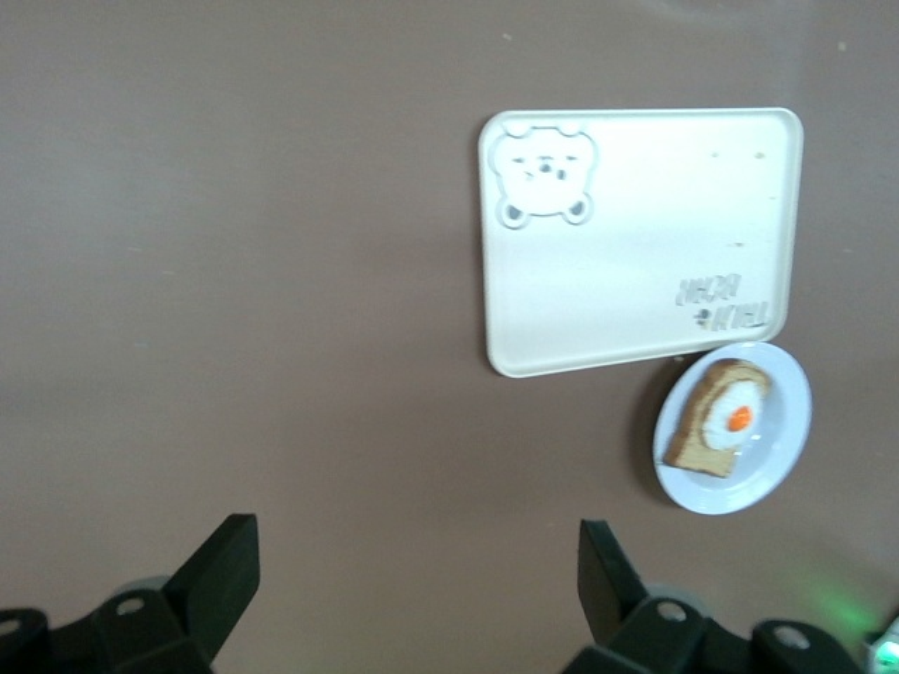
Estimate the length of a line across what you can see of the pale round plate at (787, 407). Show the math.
Actual span ~ 22.2 cm
Edges: (686, 509), (778, 347)
Apparent span = sqrt((778 - 686)**2 + (509 - 347)**2) = 186 px
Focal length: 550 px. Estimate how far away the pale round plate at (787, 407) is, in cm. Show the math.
Depth = focal length * actual span / apparent span = 550 * 22.2 / 186 = 65.6 cm
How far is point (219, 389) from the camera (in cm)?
51.4
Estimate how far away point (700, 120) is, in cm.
57.6
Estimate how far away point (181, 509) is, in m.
0.529
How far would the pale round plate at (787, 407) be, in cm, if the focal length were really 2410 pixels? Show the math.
Depth = focal length * actual span / apparent span = 2410 * 22.2 / 186 = 287.6 cm
